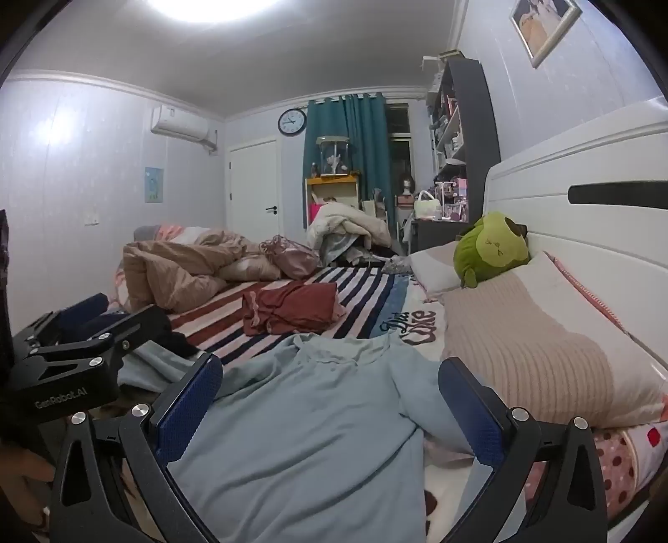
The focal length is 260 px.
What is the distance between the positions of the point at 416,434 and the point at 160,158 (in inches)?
131.24

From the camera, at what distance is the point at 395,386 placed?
1.414ft

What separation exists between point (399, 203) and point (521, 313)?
274.1 cm

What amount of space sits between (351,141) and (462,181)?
1558mm

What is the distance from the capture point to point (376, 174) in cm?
284.2

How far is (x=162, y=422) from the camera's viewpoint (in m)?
0.063

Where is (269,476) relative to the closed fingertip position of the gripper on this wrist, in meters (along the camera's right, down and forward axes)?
(-0.073, 0.200, 0.117)

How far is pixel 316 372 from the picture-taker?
482mm

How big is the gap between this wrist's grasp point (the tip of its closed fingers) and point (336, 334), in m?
0.564

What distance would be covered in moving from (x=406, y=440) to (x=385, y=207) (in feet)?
9.520

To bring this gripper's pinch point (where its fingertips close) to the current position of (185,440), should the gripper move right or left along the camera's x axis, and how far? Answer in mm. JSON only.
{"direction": "left", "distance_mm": 54}

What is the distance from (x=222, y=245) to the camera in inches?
47.12

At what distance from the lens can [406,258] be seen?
136.5 centimetres

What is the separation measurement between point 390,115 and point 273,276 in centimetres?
280.3

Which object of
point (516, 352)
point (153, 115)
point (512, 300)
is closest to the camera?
point (516, 352)

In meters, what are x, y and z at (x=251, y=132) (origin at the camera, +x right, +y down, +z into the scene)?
(-1.133, -2.232, 3.188)

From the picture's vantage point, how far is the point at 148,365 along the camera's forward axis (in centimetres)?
30.2

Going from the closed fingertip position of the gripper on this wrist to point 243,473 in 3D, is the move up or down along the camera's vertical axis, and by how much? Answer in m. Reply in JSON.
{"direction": "down", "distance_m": 0.198}

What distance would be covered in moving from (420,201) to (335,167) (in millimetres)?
1250

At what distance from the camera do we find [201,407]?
0.288ft

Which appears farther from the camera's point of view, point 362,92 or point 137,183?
point 362,92

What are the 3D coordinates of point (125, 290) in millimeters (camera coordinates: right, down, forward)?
(-862, 29, 845)

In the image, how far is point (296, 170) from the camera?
3.173m

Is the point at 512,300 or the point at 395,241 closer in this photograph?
the point at 512,300

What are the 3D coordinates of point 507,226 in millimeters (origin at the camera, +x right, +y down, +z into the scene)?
(622, -200, 719)

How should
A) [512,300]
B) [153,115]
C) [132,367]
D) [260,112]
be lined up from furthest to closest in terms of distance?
1. [260,112]
2. [153,115]
3. [512,300]
4. [132,367]
